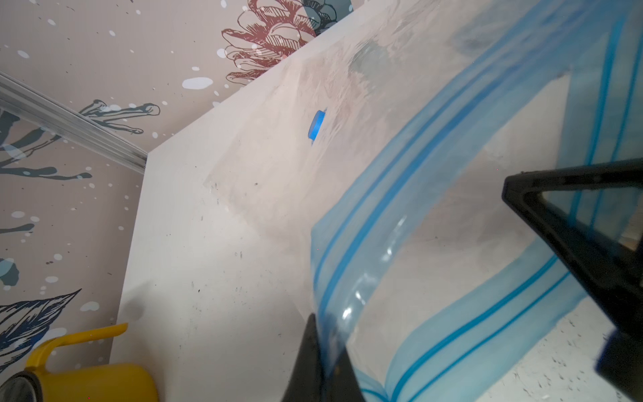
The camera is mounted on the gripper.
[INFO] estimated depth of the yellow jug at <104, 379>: 27.8 cm.
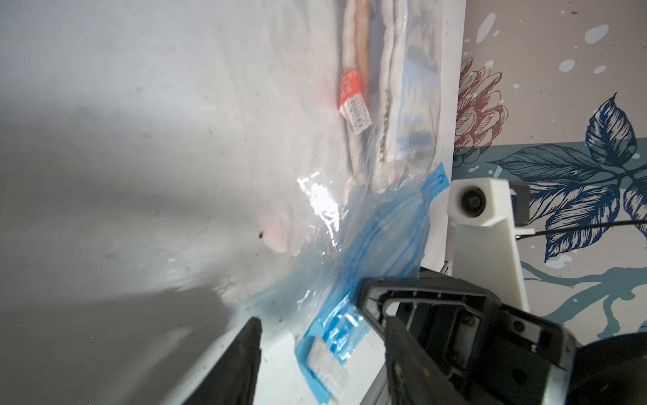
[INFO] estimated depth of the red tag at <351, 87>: 14.2 cm.
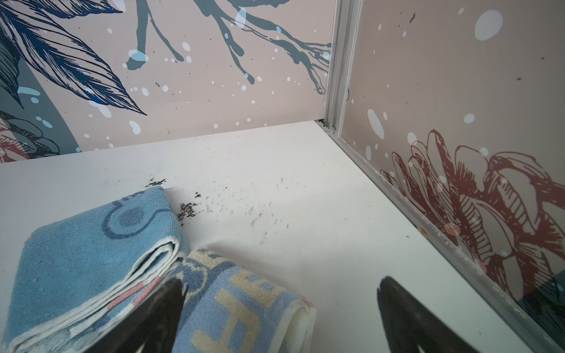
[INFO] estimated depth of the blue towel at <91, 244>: 20.4 cm.
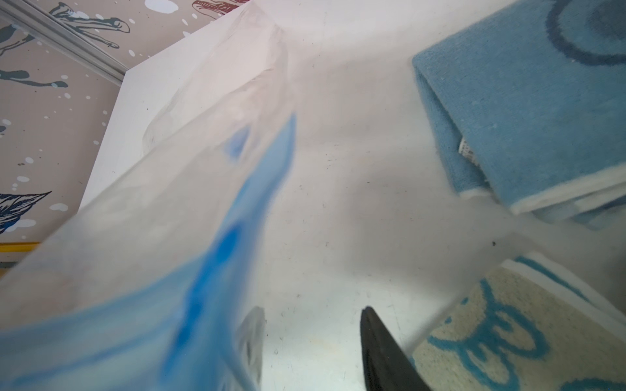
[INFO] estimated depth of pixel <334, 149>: 21.8 cm.
